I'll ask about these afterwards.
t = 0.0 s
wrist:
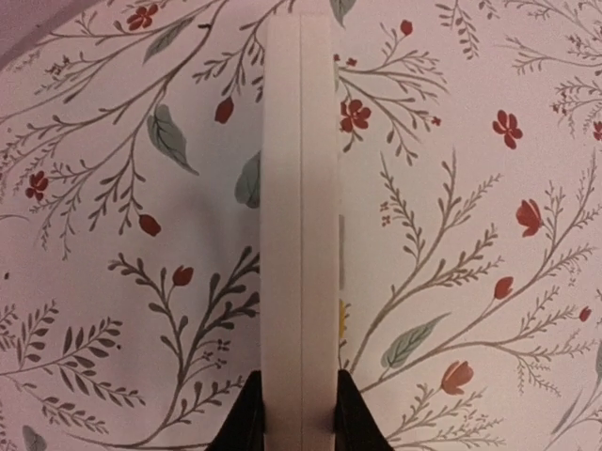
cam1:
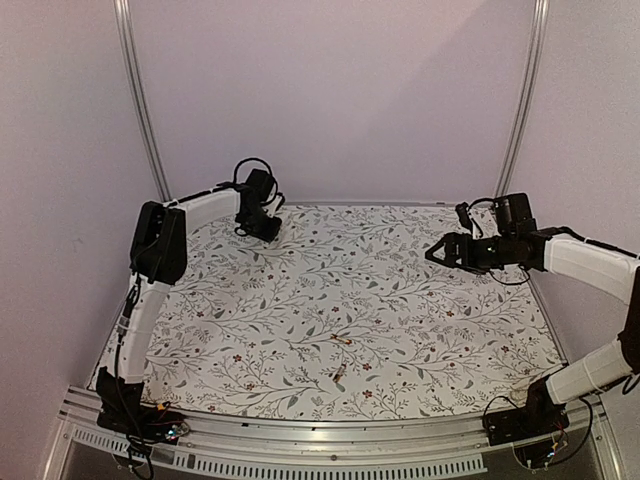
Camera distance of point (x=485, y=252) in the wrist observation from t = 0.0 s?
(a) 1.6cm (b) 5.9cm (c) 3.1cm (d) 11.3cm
(d) 11.3cm
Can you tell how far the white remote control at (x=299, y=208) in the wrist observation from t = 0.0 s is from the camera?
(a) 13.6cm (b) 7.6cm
(b) 7.6cm
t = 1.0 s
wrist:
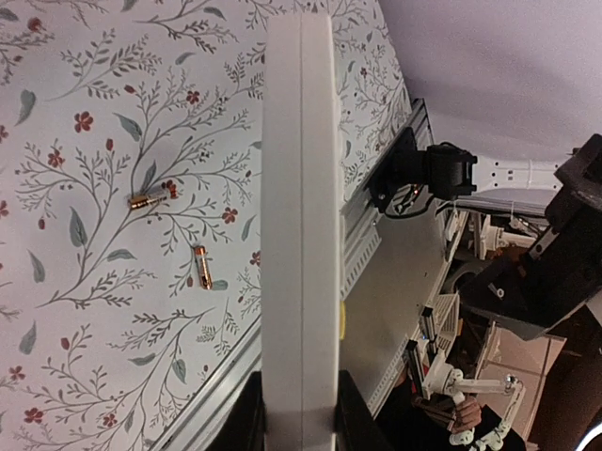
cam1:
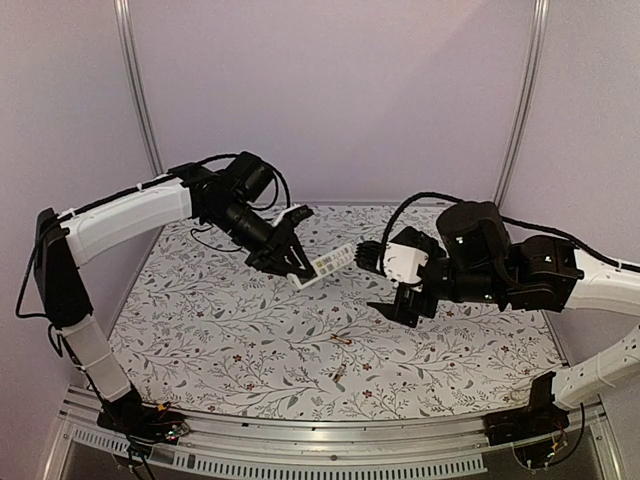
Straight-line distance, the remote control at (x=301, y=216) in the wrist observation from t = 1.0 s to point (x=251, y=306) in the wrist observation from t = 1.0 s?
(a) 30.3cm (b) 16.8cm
(a) 30.3cm
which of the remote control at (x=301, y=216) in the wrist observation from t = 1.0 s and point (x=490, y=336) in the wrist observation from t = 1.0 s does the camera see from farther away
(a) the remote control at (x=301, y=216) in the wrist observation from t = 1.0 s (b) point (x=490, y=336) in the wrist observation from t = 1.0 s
(b) point (x=490, y=336) in the wrist observation from t = 1.0 s
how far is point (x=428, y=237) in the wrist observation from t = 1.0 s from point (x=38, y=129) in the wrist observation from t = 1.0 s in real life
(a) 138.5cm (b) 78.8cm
(b) 78.8cm
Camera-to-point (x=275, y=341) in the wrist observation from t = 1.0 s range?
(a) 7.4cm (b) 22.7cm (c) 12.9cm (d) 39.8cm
(a) 7.4cm
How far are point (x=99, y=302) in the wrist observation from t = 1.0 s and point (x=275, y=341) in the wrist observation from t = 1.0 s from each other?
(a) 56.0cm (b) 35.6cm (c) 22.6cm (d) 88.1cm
(c) 22.6cm
